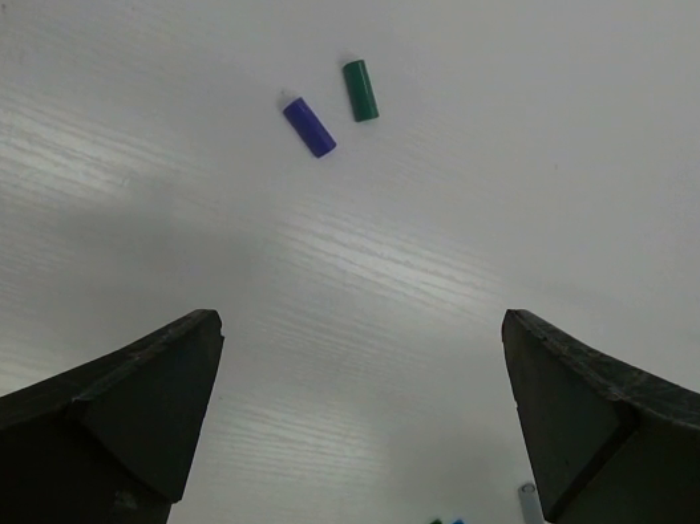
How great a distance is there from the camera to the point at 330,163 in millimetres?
275

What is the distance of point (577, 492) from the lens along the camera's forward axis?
9.5cm

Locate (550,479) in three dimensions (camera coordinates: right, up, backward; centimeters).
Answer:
(4.3, -4.7, -10.9)

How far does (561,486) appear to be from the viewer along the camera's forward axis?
0.337 ft

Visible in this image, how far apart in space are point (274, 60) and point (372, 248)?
10.9 centimetres

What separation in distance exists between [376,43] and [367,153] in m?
0.059

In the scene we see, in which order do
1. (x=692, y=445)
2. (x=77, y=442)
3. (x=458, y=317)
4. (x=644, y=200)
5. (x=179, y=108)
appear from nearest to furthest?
(x=692, y=445) < (x=77, y=442) < (x=179, y=108) < (x=458, y=317) < (x=644, y=200)

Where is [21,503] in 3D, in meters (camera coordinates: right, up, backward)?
(-0.044, -0.032, -0.072)

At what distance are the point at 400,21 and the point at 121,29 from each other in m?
0.140

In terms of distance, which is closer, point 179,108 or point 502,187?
point 179,108

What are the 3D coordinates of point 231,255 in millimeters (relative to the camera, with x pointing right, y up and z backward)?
(-58, 3, -261)

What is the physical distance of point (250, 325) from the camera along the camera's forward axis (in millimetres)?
268

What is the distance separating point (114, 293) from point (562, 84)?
0.289 m

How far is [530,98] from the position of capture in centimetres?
31.8

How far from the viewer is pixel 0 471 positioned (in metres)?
0.068

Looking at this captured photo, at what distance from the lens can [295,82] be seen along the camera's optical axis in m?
0.264

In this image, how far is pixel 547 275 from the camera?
1.104 feet

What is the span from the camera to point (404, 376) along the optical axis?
0.304m

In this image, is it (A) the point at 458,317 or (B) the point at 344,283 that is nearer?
(B) the point at 344,283

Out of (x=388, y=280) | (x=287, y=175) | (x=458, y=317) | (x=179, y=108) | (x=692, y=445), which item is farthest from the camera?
(x=458, y=317)

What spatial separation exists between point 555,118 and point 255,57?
0.631 ft

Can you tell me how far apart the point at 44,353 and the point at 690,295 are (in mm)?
433

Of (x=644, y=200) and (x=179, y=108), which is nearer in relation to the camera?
(x=179, y=108)
